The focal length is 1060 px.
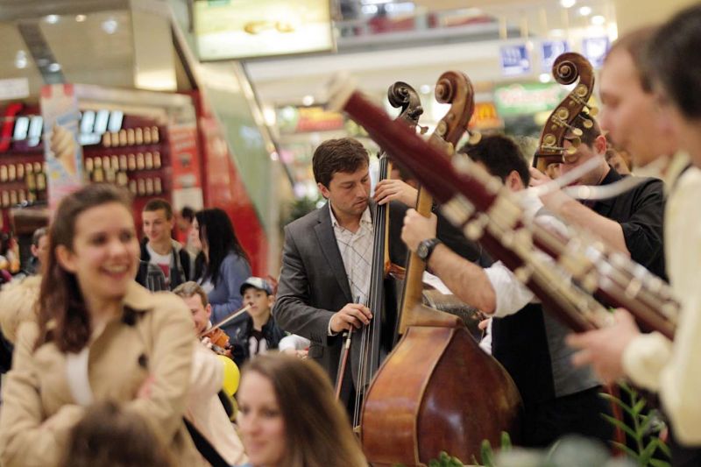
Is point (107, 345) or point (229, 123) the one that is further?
point (229, 123)

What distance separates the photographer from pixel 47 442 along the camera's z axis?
92.5 inches

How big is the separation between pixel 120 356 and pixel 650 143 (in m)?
1.30

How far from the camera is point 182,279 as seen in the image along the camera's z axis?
7.27 m

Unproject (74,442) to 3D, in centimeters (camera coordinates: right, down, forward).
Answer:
(-56, 43, 218)

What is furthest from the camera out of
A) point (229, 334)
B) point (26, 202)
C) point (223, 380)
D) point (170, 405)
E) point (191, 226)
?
point (26, 202)

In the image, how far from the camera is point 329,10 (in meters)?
8.84

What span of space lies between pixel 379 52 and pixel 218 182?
11240 millimetres

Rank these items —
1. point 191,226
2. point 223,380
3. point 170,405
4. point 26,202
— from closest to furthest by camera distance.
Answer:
point 170,405, point 223,380, point 191,226, point 26,202

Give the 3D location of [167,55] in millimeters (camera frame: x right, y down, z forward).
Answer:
(-1945, -1894, 11336)

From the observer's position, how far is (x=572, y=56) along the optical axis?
3291 mm

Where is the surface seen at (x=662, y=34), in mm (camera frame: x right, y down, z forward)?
(466, -297, 1588)

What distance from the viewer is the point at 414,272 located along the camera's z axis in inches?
127

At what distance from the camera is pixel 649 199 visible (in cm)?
348

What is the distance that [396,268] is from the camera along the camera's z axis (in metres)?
4.06

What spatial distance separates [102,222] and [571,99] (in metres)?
1.55

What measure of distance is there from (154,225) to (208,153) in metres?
4.47

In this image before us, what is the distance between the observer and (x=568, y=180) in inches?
106

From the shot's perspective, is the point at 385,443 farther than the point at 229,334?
No

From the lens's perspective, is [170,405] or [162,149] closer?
[170,405]

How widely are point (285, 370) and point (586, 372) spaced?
1006mm

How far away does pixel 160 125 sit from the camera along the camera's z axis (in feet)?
41.2

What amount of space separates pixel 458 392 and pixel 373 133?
3.57 ft
